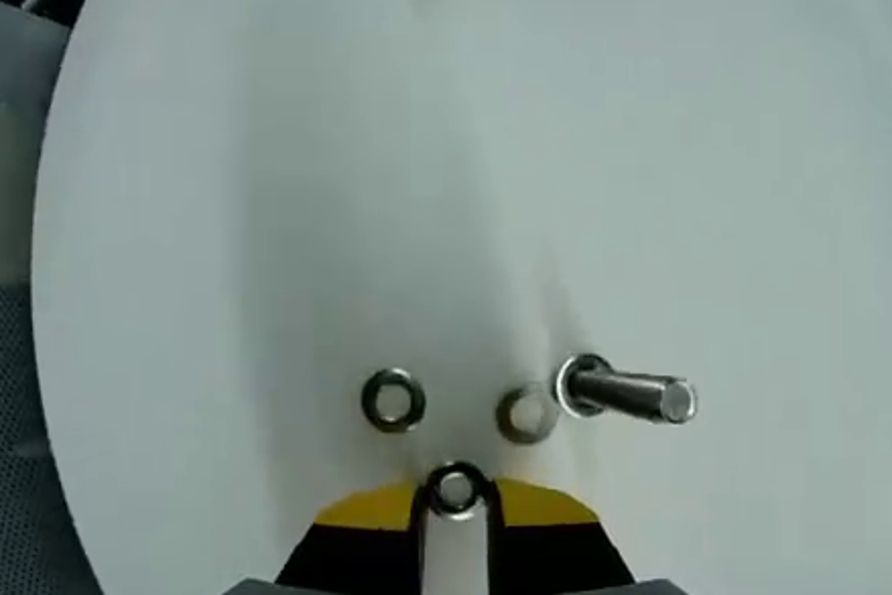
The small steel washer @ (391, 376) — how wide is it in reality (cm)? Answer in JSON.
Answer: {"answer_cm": 2}
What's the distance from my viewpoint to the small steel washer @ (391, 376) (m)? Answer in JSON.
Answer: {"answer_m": 0.12}
